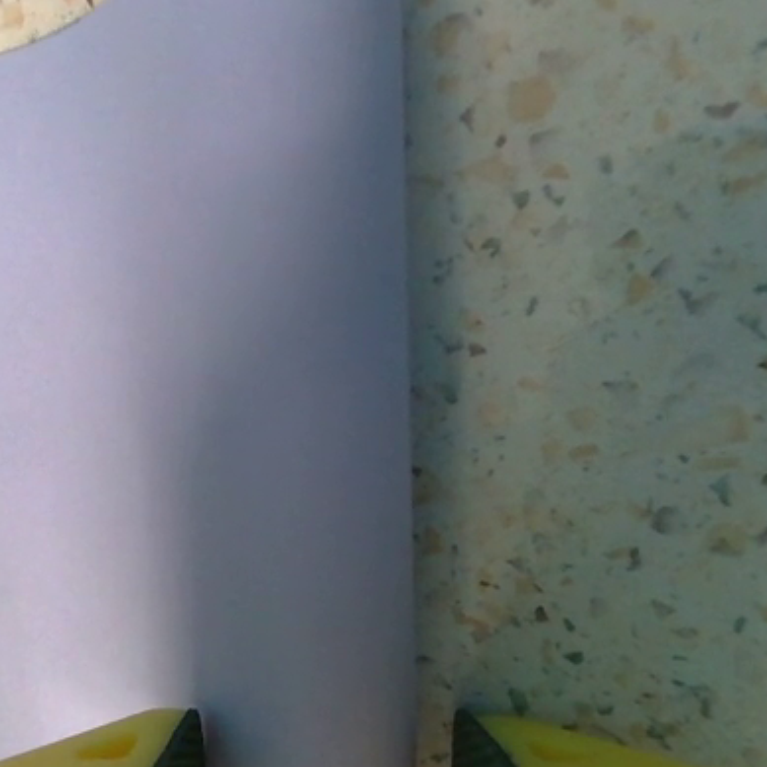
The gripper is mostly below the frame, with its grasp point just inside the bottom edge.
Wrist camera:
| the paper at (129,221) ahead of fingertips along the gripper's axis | 2.8 cm. |
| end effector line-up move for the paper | Left by 2.4 cm, up by 5.7 cm. |
